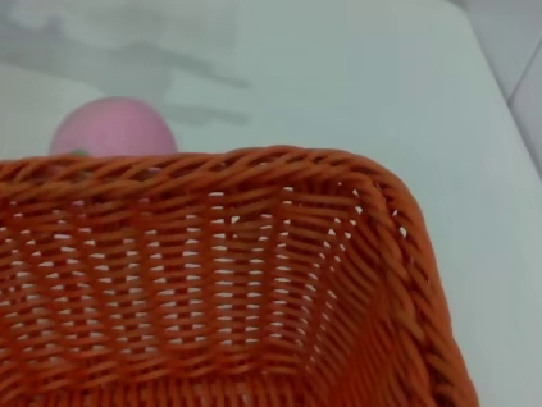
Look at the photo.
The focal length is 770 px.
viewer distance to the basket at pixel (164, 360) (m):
0.37
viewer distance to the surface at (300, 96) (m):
0.62
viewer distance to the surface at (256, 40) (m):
0.67
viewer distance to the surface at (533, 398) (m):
0.43
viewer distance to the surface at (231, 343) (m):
0.38
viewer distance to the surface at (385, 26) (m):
0.75
